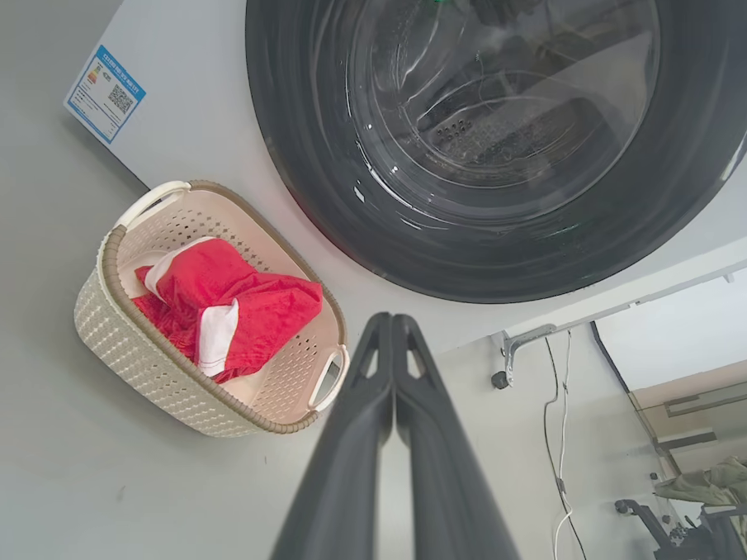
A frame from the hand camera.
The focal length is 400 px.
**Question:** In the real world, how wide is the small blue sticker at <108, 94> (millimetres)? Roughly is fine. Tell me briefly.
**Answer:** 68 millimeters, roughly.

